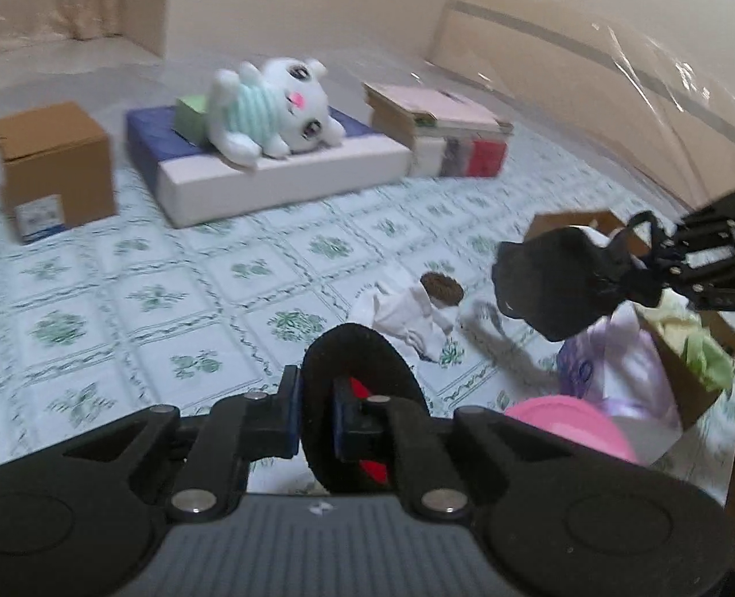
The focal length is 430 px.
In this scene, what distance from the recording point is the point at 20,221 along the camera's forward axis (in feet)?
1.07

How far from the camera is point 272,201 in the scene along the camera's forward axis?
0.49 m

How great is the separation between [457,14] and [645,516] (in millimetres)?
1978

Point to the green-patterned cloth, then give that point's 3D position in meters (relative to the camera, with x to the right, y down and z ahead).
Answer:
[102,301], at (-0.229, 0.006, 0.324)

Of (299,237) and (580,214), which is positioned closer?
(299,237)

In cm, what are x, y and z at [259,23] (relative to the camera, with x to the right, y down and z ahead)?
(-32.1, -85.9, 111.5)

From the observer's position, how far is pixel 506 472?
6.6 centimetres

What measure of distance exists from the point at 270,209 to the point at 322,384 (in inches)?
15.18

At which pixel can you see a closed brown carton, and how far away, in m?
(56,170), 0.333 m

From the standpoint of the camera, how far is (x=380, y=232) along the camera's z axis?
51.2cm

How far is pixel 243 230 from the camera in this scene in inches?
17.78

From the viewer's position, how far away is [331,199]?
1.776 feet

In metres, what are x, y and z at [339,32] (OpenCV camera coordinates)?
(-0.080, -0.950, 1.332)

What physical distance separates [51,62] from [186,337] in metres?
1.25

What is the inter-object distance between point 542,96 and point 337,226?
1333mm

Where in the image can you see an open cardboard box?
[683,383]

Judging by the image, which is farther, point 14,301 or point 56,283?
point 56,283

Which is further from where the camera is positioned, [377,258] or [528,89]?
[528,89]

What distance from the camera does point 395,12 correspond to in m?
1.43

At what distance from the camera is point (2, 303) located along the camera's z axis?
0.28 metres

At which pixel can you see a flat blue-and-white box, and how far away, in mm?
(286, 175), 480 mm
